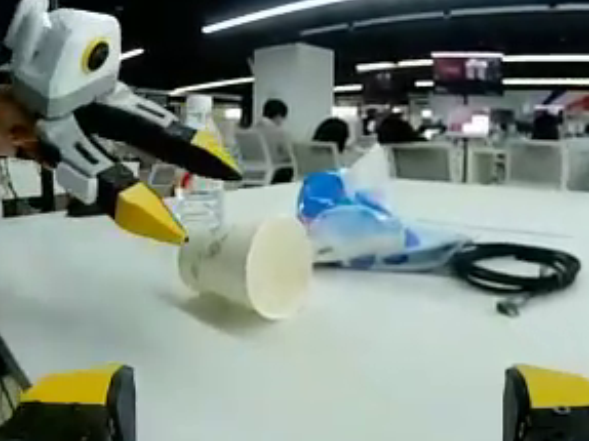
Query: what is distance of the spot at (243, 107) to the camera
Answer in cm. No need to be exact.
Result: Close to 527 cm.
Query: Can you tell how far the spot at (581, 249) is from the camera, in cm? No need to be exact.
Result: The spot at (581, 249) sits about 46 cm away.
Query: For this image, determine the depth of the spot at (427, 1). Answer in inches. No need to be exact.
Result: It's about 176 in away.
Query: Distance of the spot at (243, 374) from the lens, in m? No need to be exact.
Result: Somewhere near 0.24 m.
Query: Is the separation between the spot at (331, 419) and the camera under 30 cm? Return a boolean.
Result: True
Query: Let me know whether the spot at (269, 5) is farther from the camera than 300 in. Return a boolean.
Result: False
